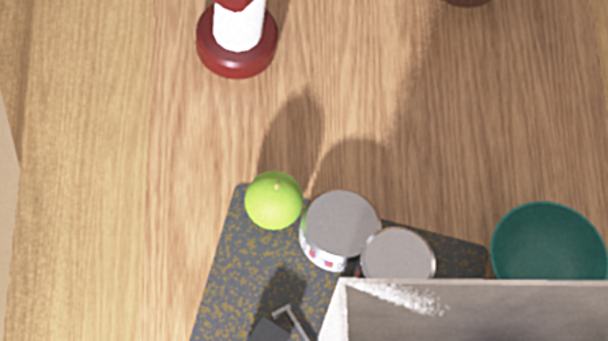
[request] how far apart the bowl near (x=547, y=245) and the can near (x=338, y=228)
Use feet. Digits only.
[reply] 0.8
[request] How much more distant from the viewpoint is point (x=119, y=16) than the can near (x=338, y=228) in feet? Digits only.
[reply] 3.6
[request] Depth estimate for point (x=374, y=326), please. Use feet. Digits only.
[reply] 4.0
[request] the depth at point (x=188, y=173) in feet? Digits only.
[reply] 4.3
